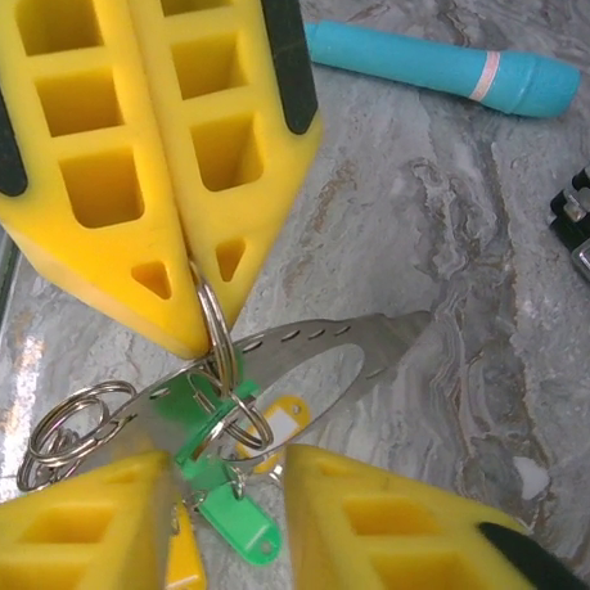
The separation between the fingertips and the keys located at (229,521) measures 16cm.
